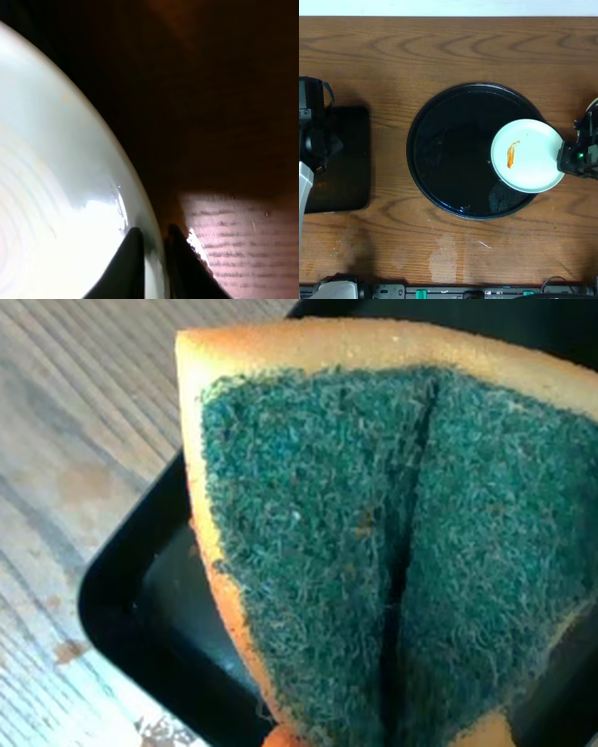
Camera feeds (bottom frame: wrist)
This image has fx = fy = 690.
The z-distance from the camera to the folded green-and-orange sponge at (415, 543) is 7.5cm.
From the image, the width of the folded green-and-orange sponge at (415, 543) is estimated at 4.8cm.
